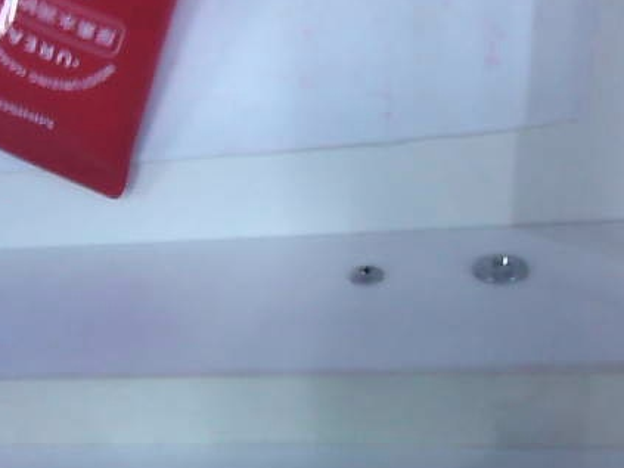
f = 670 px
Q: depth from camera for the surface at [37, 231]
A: 19.5 cm.
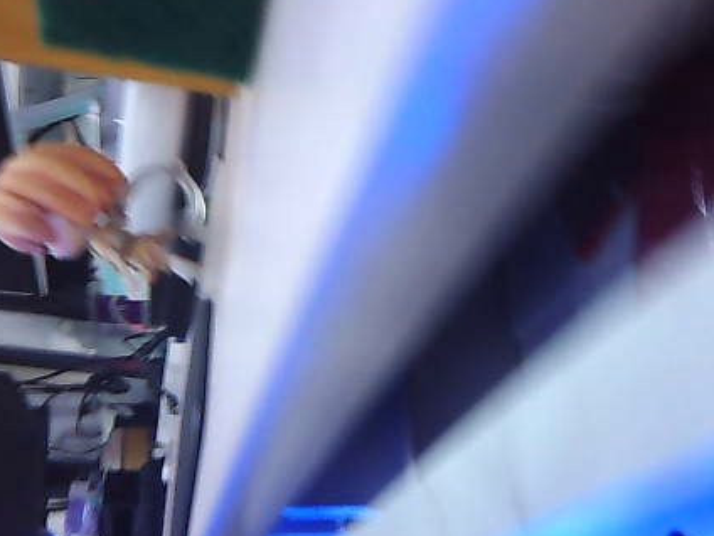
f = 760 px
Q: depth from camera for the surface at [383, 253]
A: 10.4 cm.
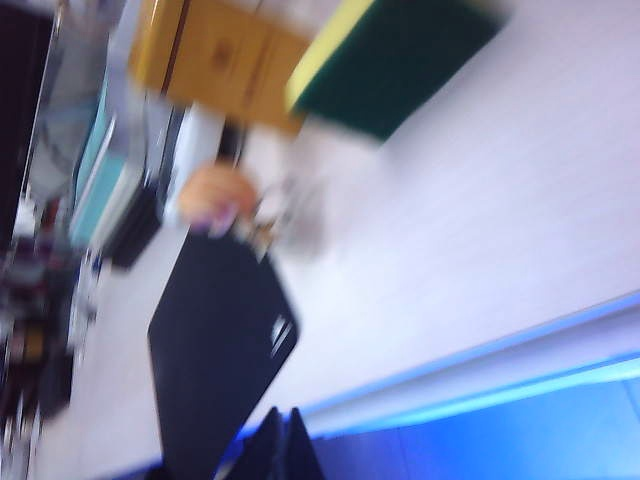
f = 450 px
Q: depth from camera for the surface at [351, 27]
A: 22.2 cm.
